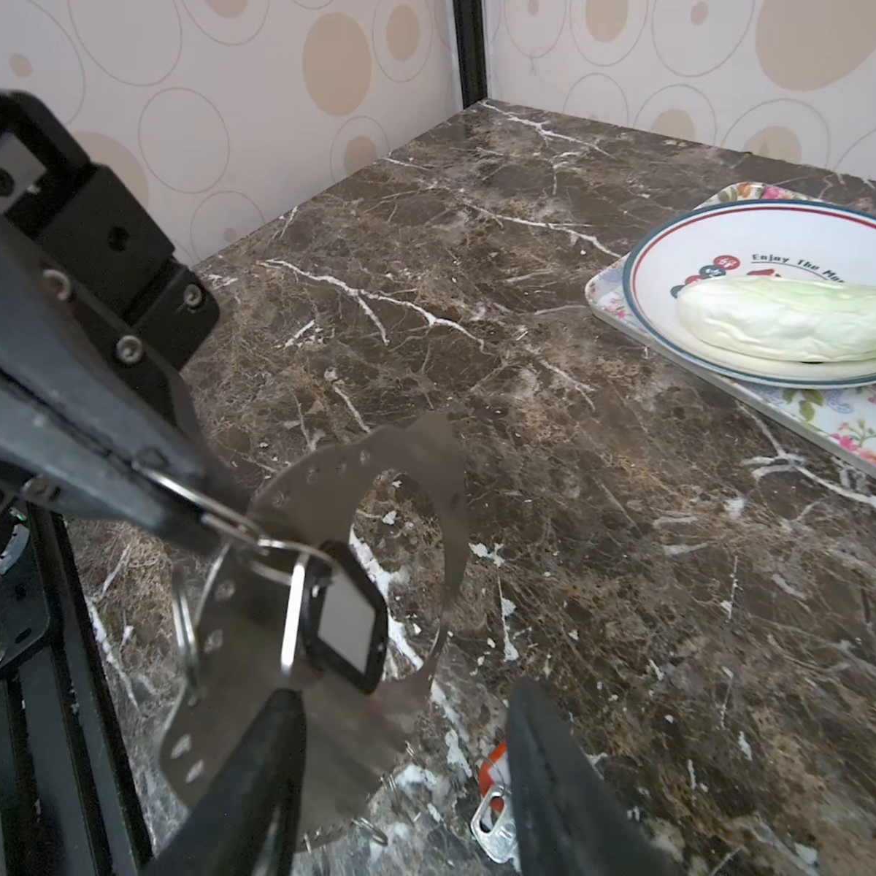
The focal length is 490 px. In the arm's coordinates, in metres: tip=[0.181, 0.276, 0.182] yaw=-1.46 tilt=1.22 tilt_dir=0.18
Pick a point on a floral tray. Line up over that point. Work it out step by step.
Floral tray: at (825, 415)
Going straight down, the gripper lands at: (478, 825)
Error right in the picture ≈ 0.237 m
Error up in the picture ≈ 0.182 m
Picture right, in the arm's axes = (cos(yaw), sin(yaw)) = (cos(-1.46), sin(-1.46)) = (0.111, -0.994)
Picture up, in the arm's axes = (-sin(yaw), cos(yaw)) = (0.994, 0.111)
Move = error right × picture right + error up × picture up = 0.237 × (0.111, -0.994) + 0.182 × (0.994, 0.111) = (0.207, -0.215) m
Target = tip + move = (0.181, 0.276) + (0.207, -0.215) = (0.388, 0.061) m
Length of the move = √(0.207² + (-0.215)²) = 0.298 m
Lined up already (within 0.02 m)? 0.298 ≥ 0.02, so no
